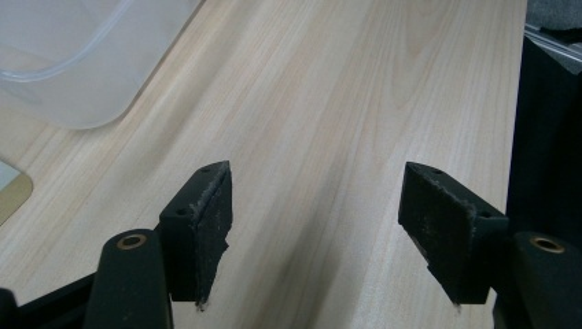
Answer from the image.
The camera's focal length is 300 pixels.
1. Tell me the distance between the spot at pixel 266,239 and the container seen at 74,67. (in metres)
My estimate is 0.10 m.
2. Tell me the distance between the spot at pixel 288,281 and the spot at pixel 155,188. (in metres)
My estimate is 0.07 m.
3. Tell me the distance between the spot at pixel 87,32 and the spot at pixel 78,167. (in metres)
My estimate is 0.08 m.
4. Tell me the distance between the spot at pixel 221,272 and the spot at pixel 48,188. (in metres)
My estimate is 0.09 m.
5. Which one's further back, the spot at pixel 288,281 or the container seen at 74,67?
The spot at pixel 288,281 lies farther out.
6. Would the spot at pixel 87,32 be farther from the viewpoint than the spot at pixel 48,188? Reply YES or NO.
YES
